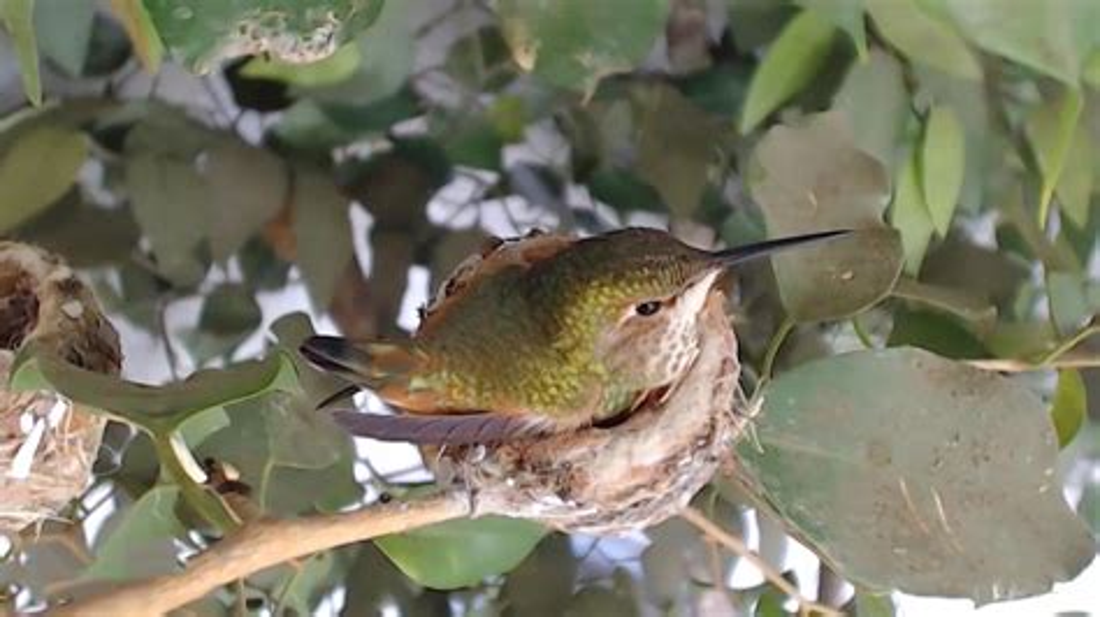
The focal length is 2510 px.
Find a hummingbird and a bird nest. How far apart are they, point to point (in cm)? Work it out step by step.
Hummingbird: pixel (541, 339), depth ≈ 40.0 cm
Bird nest: pixel (616, 453), depth ≈ 39.8 cm
Offset across the image ≈ 2.2 cm
Depth offset = 40.0 - 39.8 = 0.2 cm
Straight-line distance = √(offset across the image² + depth offset²) = √(2.2² + 0.2²) = 2.2 cm
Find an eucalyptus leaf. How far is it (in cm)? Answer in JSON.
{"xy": [156, 395], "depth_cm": 38.9}
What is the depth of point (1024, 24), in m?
0.422
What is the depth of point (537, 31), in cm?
45.0
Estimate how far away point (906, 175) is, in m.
0.485
